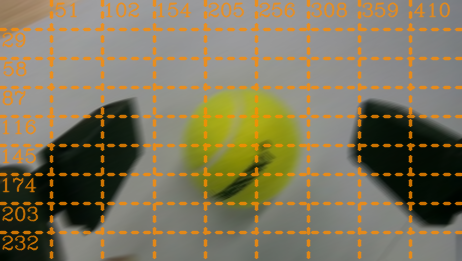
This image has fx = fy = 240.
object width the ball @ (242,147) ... 5.8 centimetres.
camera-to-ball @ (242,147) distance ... 10.2 centimetres.
